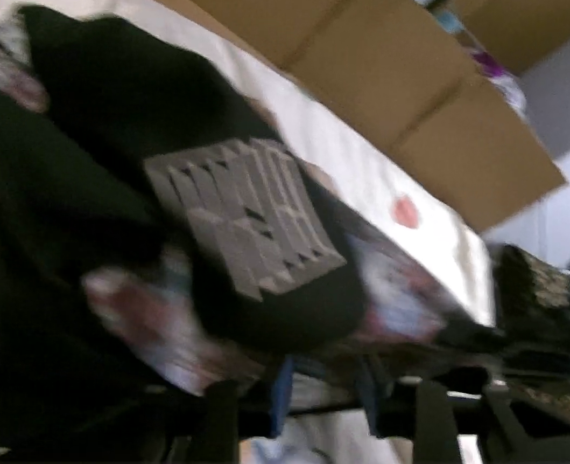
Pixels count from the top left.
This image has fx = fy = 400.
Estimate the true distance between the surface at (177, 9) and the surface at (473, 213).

around 56.9cm

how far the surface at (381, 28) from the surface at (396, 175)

around 22.1cm

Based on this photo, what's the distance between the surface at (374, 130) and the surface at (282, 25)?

around 22.0cm

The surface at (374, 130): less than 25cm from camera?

no

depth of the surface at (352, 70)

around 55.9cm

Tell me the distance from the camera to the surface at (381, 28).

around 51.0cm

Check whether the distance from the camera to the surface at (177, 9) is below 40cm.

no

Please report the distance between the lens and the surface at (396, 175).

around 55.5cm

